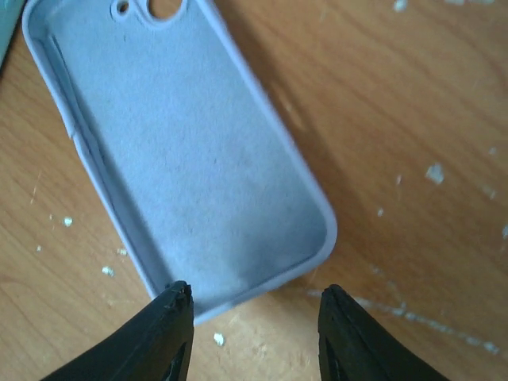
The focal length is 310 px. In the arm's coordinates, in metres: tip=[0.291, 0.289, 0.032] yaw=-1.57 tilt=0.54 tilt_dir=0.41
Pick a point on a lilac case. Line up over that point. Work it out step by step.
Lilac case: pixel (216, 204)
Spot straight below the gripper: (270, 279)
Offset right in the image ~ -0.021 m
Offset up in the image ~ 0.027 m
Image right, in the arm's axes = (cos(yaw), sin(yaw)) = (cos(-1.57), sin(-1.57)) = (0.001, -1.000)
Image up, in the arm's axes = (-sin(yaw), cos(yaw)) = (1.000, 0.001)
Move = offset right * image right + offset up * image up = -0.021 * (0.001, -1.000) + 0.027 * (1.000, 0.001) = (0.027, 0.021) m
Target = tip + move = (0.291, 0.289) + (0.027, 0.021) = (0.318, 0.310) m
Distance to move = sqrt(0.027**2 + 0.021**2) = 0.034 m
Lined up to begin with (within 0.02 m)? 0.034 >= 0.02, so no
